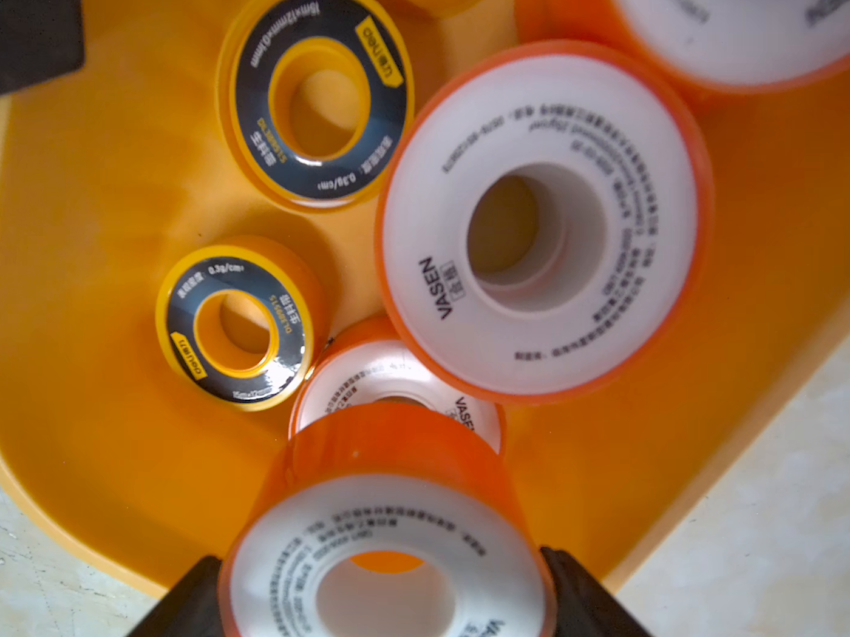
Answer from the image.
Query: Which way, closer to the camera or farther from it, must the orange spool near <730, 45> be carried to arrive at the yellow spool near <244, 279>?
Result: farther
Query: To reach the yellow spool near <244, 279>, which vertical direction in the picture must the orange spool near <730, 45> travel?
Result: down
Query: Is the orange spool near <730, 45> to the left or right of the yellow spool near <244, 279> in the image?
Result: right
Query: Is the yellow spool near <244, 279> too wide to fit between gripper fingers opened all the way to 0.079m? Yes or no?
Result: No
